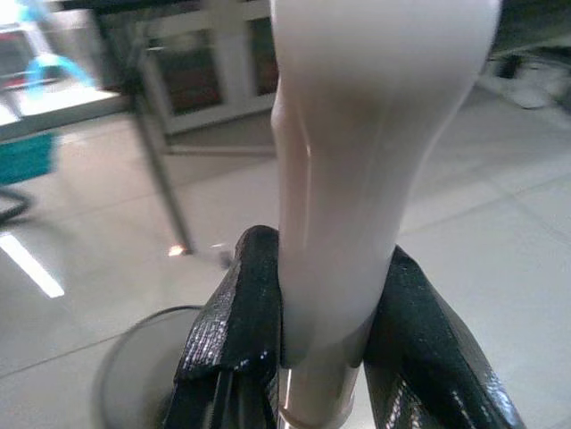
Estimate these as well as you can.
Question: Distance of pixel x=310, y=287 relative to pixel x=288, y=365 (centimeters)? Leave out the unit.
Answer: 2.2

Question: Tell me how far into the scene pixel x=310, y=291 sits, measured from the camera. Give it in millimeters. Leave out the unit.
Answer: 64

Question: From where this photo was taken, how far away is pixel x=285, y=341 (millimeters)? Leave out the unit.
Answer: 69

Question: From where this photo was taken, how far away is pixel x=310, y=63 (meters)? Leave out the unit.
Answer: 0.062

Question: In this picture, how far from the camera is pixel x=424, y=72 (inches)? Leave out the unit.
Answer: 2.4

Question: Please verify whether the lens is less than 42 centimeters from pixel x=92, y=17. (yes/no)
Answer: No

